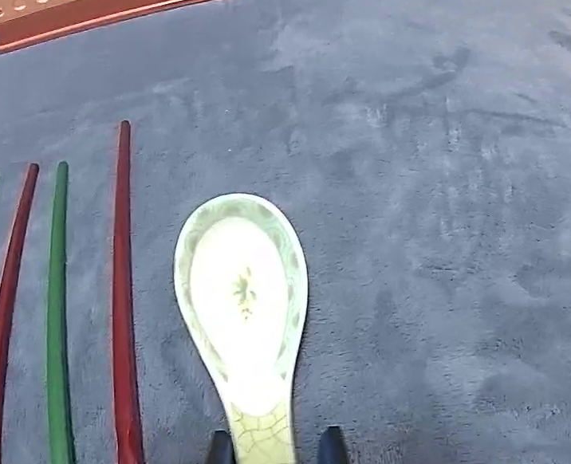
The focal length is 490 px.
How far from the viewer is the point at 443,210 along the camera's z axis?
17.0 cm

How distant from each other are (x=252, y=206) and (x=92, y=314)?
6.3 centimetres

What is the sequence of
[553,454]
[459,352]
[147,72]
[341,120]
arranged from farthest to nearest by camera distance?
[147,72], [341,120], [459,352], [553,454]

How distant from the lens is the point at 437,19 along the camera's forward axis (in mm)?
268

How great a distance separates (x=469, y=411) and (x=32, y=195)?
7.36 inches

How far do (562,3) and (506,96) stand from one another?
6.79 inches

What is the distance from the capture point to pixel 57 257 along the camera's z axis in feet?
0.554

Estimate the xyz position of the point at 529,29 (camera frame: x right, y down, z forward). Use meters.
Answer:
(0.150, -0.134, 0.266)

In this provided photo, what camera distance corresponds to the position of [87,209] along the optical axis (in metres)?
0.185

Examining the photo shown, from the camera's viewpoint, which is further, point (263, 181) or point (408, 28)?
point (408, 28)

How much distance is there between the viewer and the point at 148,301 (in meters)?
0.154

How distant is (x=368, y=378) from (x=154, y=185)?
0.111 m

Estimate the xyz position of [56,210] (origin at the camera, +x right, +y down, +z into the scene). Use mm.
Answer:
(-92, -11, 184)

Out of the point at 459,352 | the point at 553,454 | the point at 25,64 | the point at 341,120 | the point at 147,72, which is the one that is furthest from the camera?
the point at 25,64

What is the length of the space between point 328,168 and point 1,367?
0.451 feet

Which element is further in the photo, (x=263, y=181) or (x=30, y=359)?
(x=263, y=181)

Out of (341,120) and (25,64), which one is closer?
(341,120)

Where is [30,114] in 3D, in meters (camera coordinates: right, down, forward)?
(-0.136, -0.069, 0.238)

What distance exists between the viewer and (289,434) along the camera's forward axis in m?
0.117

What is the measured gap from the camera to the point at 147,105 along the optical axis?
0.741 feet

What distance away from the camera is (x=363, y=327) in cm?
14.3

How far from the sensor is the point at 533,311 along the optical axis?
141mm
